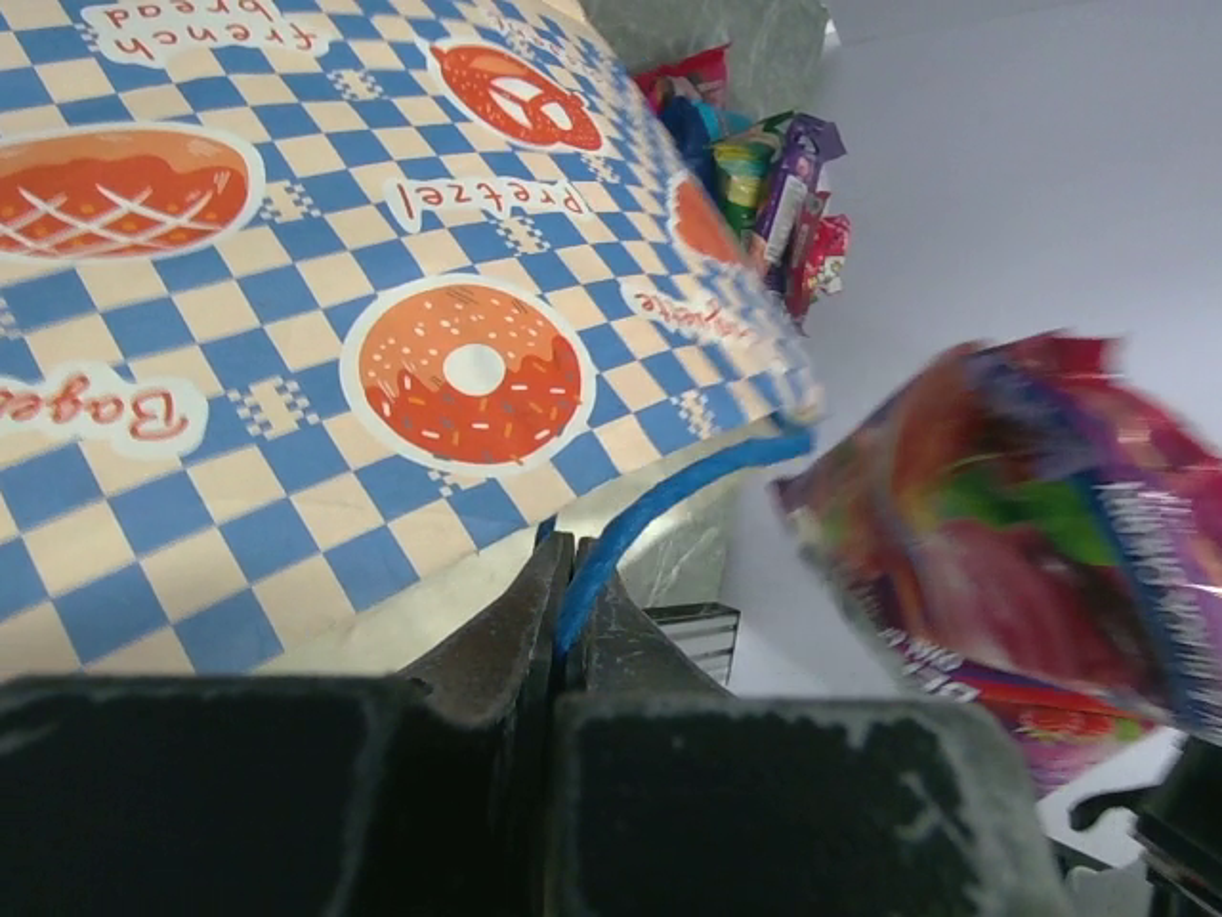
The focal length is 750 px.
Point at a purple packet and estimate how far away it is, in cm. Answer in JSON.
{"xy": [812, 144], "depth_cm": 54.0}
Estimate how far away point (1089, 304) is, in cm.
72.3
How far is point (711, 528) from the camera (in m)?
0.841
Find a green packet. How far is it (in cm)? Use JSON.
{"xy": [745, 157], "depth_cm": 53.6}
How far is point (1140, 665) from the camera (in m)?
0.147
